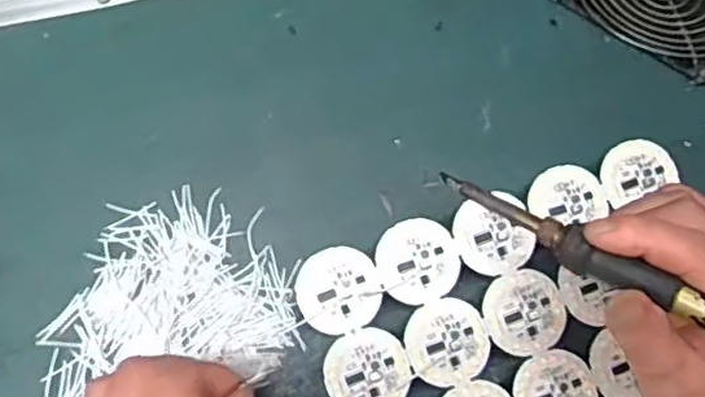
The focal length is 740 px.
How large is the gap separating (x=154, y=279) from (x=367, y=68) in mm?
178

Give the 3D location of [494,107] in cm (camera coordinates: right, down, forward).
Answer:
(8.9, -5.7, 45.5)

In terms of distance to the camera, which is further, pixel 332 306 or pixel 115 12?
pixel 115 12

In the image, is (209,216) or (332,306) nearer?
(332,306)

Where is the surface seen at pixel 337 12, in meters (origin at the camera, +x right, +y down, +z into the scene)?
(-0.009, -0.119, 0.464)

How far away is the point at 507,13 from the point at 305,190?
174 millimetres

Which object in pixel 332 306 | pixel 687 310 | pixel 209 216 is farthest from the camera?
pixel 209 216

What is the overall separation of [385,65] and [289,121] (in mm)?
70

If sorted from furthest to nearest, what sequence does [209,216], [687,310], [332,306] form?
[209,216] > [332,306] > [687,310]

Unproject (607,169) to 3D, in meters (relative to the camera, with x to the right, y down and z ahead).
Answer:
(0.144, -0.017, 0.412)

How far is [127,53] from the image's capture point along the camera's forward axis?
45.9 cm

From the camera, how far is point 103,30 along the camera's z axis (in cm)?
46.3

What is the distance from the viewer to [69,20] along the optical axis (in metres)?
0.465

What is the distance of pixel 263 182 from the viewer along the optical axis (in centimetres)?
44.1

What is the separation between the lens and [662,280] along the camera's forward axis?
303mm

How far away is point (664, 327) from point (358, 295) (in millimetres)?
157

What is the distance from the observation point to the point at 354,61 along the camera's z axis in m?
0.459

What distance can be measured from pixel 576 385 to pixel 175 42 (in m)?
0.309

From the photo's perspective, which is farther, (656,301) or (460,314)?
(460,314)

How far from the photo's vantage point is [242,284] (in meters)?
0.426

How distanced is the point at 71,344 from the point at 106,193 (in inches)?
3.39

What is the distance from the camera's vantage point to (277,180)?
1.449 feet

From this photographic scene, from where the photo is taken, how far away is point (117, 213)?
43.7 centimetres
